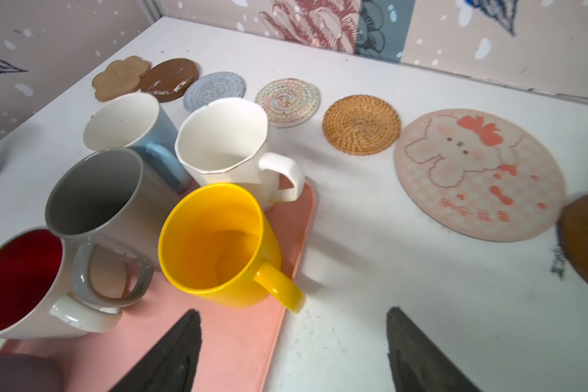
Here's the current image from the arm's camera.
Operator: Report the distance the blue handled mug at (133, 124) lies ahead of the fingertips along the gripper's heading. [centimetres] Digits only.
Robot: 22.8
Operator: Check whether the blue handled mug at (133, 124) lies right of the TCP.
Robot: No
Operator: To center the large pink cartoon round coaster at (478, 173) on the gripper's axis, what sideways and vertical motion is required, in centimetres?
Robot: right by 22.3, down by 2.9
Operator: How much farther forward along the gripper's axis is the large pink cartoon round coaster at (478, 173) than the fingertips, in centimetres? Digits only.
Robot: 19.3
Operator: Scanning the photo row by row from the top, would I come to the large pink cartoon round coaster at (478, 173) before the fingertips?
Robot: Yes
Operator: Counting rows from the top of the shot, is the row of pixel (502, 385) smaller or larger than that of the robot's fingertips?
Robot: Larger
